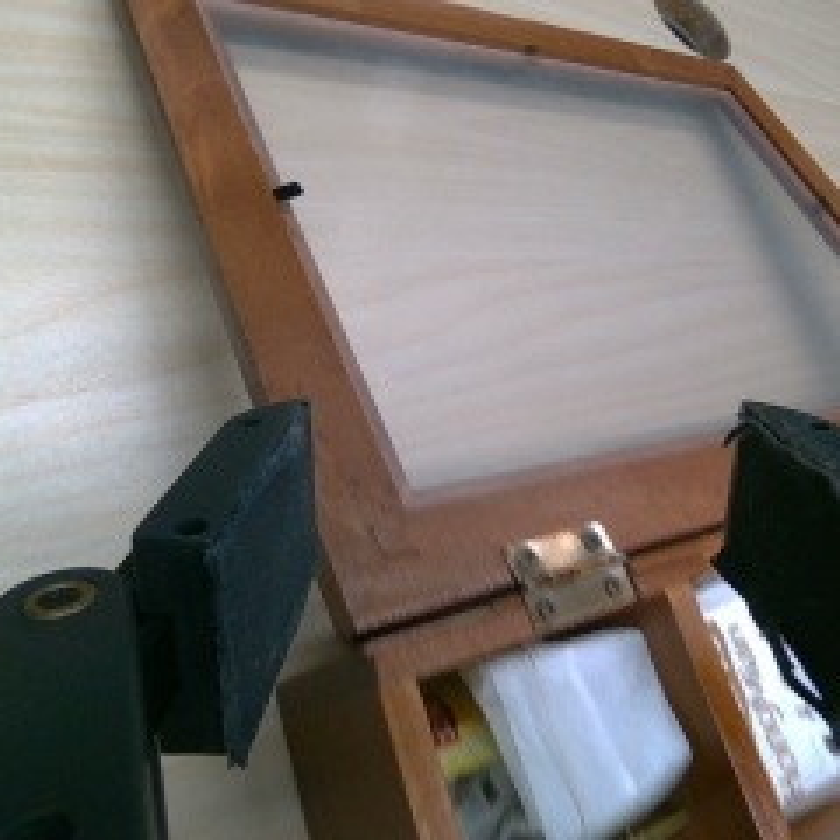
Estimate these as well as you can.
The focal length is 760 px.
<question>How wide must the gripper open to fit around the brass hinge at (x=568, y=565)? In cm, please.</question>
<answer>Around 1.6 cm.</answer>
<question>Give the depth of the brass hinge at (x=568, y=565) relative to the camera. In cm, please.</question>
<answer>Around 13.8 cm.</answer>
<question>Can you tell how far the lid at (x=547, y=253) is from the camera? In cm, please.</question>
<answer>Around 24.8 cm.</answer>
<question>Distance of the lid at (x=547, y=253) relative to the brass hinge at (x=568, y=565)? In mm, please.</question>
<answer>Around 136 mm.</answer>
